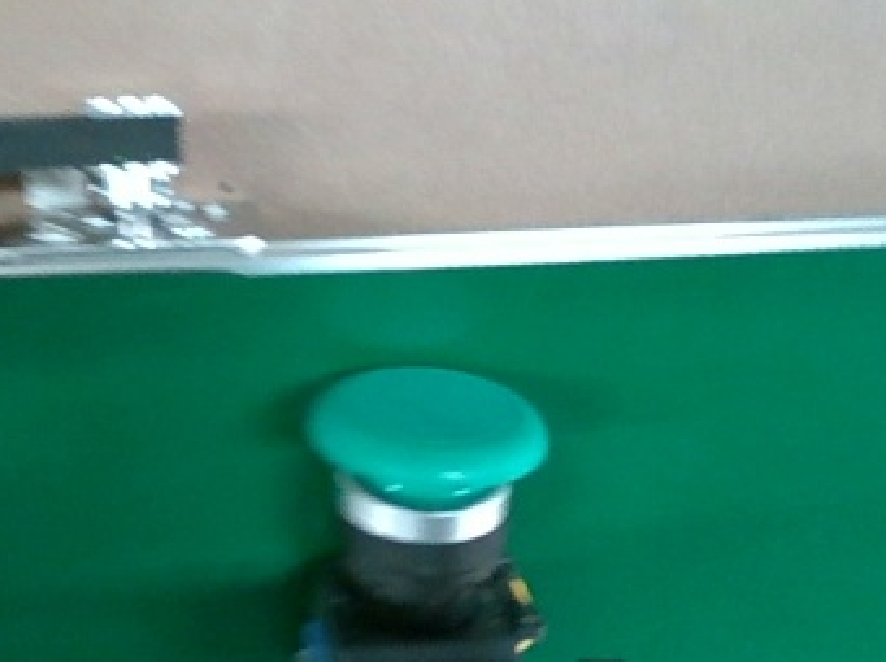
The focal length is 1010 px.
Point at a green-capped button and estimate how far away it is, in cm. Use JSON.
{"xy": [430, 437], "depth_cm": 17.2}
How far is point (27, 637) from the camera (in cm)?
18.6
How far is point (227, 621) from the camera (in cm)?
19.0
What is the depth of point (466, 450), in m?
0.171
